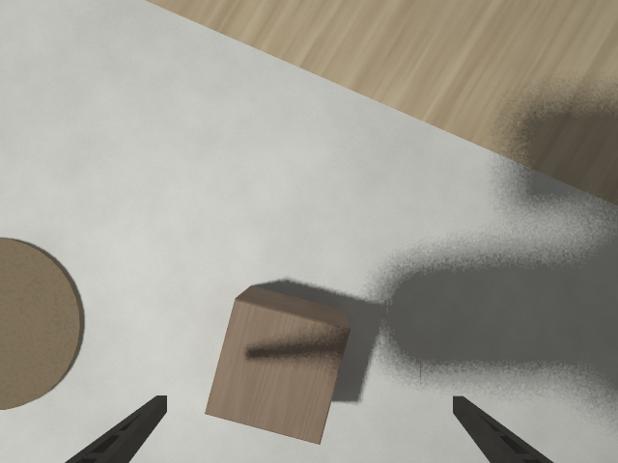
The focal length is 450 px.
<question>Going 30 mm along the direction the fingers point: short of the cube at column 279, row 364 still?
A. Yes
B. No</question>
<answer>A. Yes</answer>
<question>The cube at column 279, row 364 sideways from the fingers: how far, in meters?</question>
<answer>left 0.013 m</answer>
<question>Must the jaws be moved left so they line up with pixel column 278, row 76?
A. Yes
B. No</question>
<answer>A. Yes</answer>
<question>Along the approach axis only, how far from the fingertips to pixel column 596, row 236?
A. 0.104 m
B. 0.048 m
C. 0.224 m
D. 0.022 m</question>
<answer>A. 0.104 m</answer>
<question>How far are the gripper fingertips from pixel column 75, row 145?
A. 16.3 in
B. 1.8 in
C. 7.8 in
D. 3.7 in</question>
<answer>C. 7.8 in</answer>
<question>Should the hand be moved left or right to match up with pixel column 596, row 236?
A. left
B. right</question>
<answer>B. right</answer>
